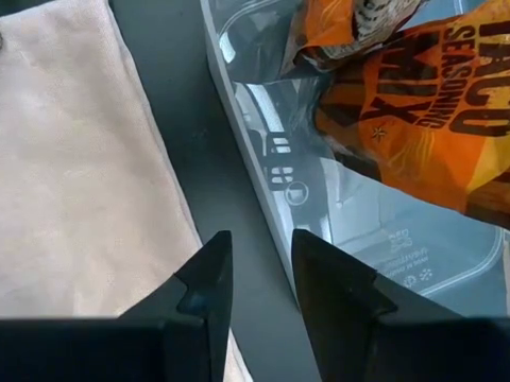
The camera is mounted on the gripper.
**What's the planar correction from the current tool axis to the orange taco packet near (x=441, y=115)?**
53 mm right; 41 mm up

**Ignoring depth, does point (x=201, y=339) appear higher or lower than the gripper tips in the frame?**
Lower

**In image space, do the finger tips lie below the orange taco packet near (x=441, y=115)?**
Yes

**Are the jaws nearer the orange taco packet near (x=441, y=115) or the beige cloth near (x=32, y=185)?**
The orange taco packet

